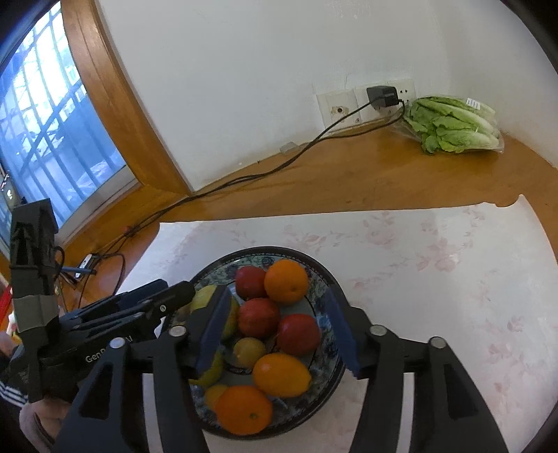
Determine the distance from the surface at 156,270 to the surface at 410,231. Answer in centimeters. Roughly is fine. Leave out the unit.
34

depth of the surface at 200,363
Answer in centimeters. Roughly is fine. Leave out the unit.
6

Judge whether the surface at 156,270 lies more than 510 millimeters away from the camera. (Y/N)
N

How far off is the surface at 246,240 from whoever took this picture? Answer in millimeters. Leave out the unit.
267

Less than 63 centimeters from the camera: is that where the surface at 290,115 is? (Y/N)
Y

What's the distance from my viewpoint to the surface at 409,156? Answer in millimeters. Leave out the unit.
283

